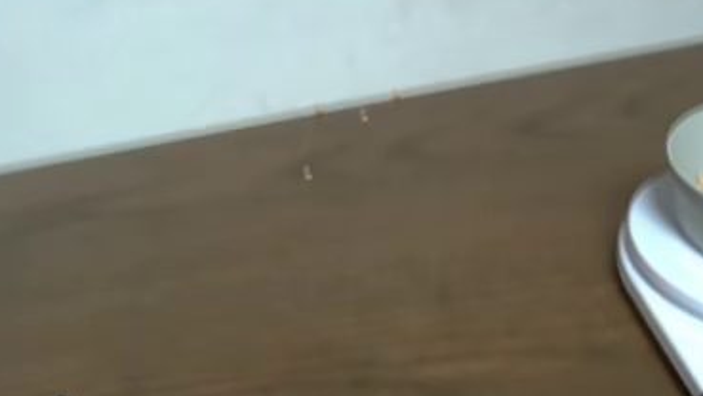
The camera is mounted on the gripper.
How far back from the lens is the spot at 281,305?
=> The estimated depth of the spot at 281,305 from the camera is 39.7 centimetres.
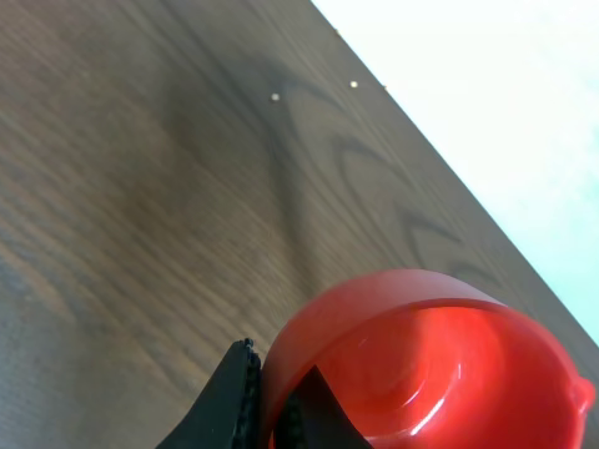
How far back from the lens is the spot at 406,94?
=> The estimated depth of the spot at 406,94 from the camera is 43.4 centimetres.
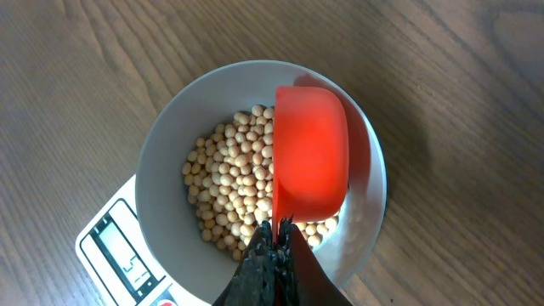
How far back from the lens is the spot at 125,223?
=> The estimated depth of the spot at 125,223 from the camera is 20.3 centimetres.
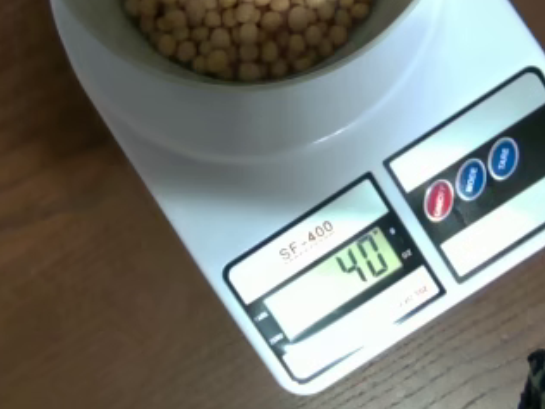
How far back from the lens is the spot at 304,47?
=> The estimated depth of the spot at 304,47 from the camera is 18.5 centimetres.
